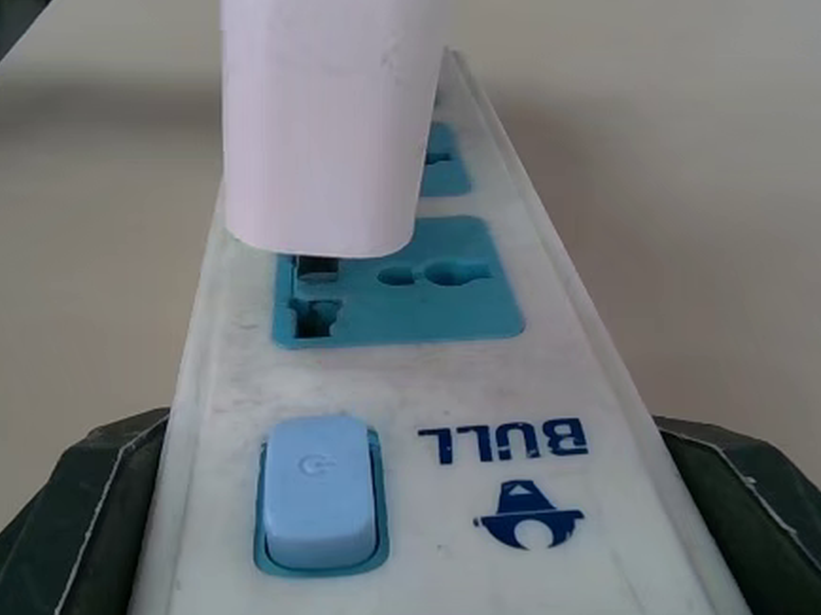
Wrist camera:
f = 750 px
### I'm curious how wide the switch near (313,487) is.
My estimate is 1.1 centimetres.

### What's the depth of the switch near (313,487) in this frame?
I'd estimate 7.2 centimetres.

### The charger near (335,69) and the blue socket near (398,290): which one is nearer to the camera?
I'd say the charger.

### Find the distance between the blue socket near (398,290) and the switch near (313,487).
Roughly 3.7 centimetres in a straight line.

